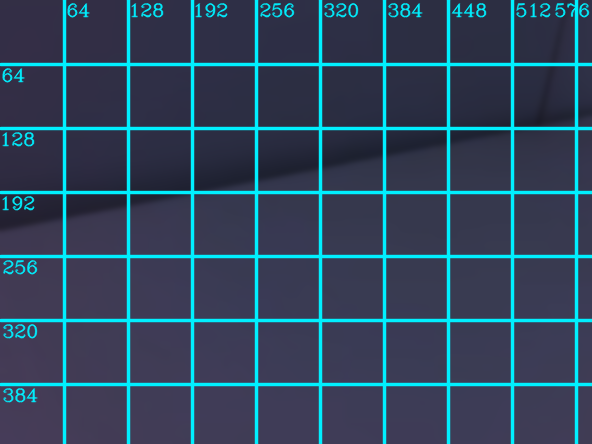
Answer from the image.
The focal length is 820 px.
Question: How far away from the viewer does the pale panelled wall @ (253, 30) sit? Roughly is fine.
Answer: Approximately 44 cm.

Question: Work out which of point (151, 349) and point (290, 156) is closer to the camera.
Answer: Point (151, 349).

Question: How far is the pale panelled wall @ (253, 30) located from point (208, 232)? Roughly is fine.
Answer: Approximately 11 cm.

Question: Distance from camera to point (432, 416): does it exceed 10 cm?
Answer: Yep.

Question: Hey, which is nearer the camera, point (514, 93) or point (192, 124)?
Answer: Point (192, 124).

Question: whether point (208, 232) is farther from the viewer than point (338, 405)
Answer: Yep.

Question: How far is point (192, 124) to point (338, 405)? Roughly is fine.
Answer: Approximately 20 cm.

